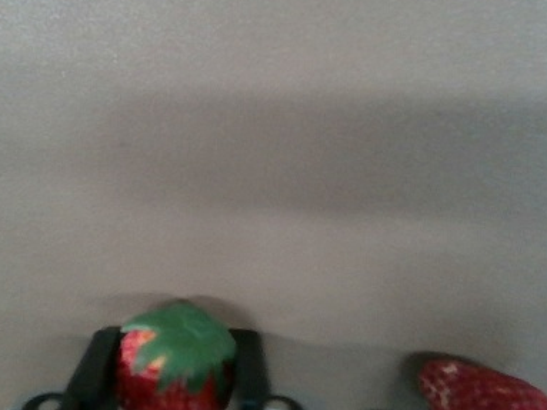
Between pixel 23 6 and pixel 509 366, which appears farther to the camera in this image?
pixel 509 366

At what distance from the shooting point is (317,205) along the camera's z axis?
0.15 metres

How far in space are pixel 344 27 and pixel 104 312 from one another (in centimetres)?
10.0

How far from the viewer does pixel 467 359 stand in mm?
163

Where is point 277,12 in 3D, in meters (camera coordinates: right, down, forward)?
(0.001, -0.048, 0.136)

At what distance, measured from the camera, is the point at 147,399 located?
0.14 metres

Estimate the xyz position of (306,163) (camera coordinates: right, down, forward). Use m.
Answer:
(0.008, -0.011, 0.146)

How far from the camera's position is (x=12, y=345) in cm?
15.5

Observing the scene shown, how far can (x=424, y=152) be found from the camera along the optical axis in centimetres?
14.7

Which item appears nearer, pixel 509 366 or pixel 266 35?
pixel 266 35

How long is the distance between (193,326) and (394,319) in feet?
0.18

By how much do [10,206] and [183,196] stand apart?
4.8 cm

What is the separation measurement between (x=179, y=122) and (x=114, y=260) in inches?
1.67

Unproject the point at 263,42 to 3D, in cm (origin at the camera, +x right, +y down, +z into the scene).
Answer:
(-0.3, -4.1, 13.7)

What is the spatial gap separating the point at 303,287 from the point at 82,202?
0.212 ft

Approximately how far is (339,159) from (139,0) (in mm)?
65

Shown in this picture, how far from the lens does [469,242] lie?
153 millimetres

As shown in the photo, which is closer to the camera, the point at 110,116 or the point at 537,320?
the point at 110,116

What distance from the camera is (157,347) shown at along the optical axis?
13.7 cm

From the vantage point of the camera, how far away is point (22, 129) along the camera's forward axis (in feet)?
0.46

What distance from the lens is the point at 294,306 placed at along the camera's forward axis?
0.512 ft
